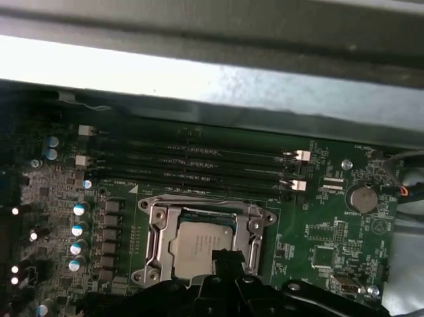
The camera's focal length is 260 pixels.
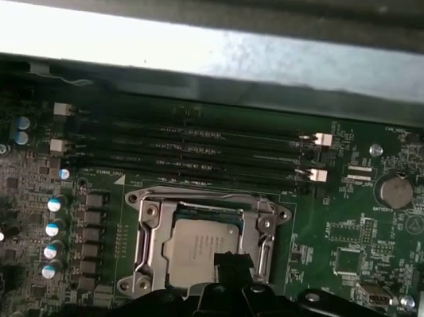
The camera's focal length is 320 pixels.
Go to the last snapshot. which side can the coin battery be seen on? right
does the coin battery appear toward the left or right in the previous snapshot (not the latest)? right
